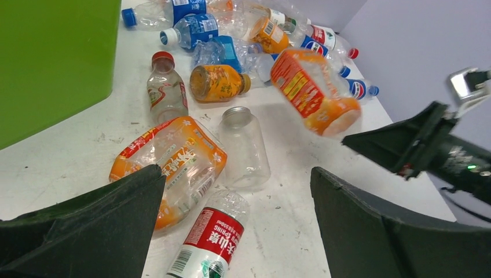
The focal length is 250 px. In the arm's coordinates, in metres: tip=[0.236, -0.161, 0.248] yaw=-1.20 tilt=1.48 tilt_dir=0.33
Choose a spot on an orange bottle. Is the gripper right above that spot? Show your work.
Orange bottle: pixel (217, 82)
Where the gripper would land: (167, 244)
Error right in the image: about 0.032 m
Error up in the image: about 0.267 m
Image right, in the arm's axes = (cos(yaw), sin(yaw)) = (cos(-1.20), sin(-1.20)) = (0.362, -0.932)
Image up, in the arm's axes = (-sin(yaw), cos(yaw)) = (0.932, 0.362)
Move = error right * image right + error up * image up = 0.032 * (0.362, -0.932) + 0.267 * (0.932, 0.362) = (0.260, 0.067) m
Target = tip + move = (0.236, -0.161) + (0.260, 0.067) = (0.496, -0.094) m
Length of the move = sqrt(0.260^2 + 0.067^2) = 0.268 m
Lined up (within 0.02 m)? 0.268 >= 0.02, so no
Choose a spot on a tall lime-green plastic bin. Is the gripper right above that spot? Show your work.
Tall lime-green plastic bin: pixel (58, 33)
Where the gripper would land: (167, 244)
Error right in the image: about -0.163 m
Error up in the image: about 0.159 m
Image right, in the arm's axes = (cos(yaw), sin(yaw)) = (cos(-1.20), sin(-1.20)) = (0.362, -0.932)
Image up, in the arm's axes = (-sin(yaw), cos(yaw)) = (0.932, 0.362)
Move = error right * image right + error up * image up = -0.163 * (0.362, -0.932) + 0.159 * (0.932, 0.362) = (0.089, 0.209) m
Target = tip + move = (0.236, -0.161) + (0.089, 0.209) = (0.325, 0.048) m
Length of the move = sqrt(0.089^2 + 0.209^2) = 0.227 m
Lined up (within 0.02 m)? 0.227 >= 0.02, so no
